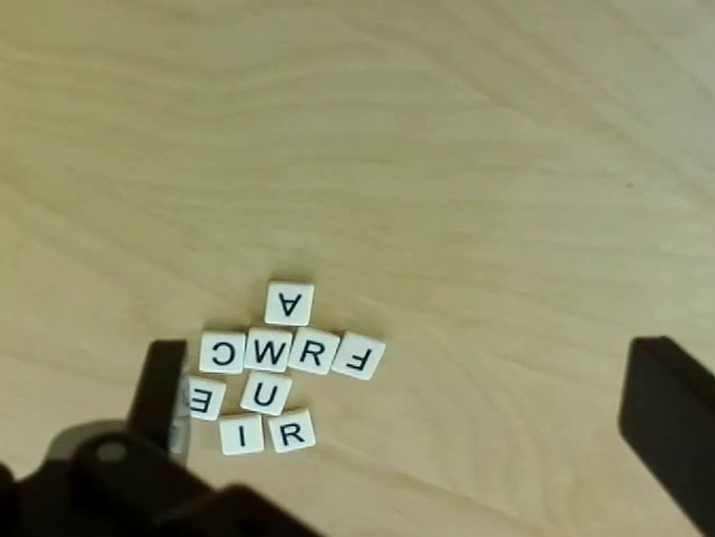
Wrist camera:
<question>How far is it from the surface at (49,245) over to the surface at (482,241)? Reply in plain English.</question>
<answer>From the surface at (49,245) to the surface at (482,241) it is 17.8 cm.</answer>
<question>Please report the distance between the lens and the surface at (702,85). Reply in plain English.</question>
<answer>As far as I can tell, the surface at (702,85) is 33.6 cm from the camera.</answer>
<question>what's the real distance the surface at (404,468) to the surface at (203,454)
Reply in plain English.</question>
<answer>The straight-line distance between the surface at (404,468) and the surface at (203,454) is 9.4 cm.</answer>
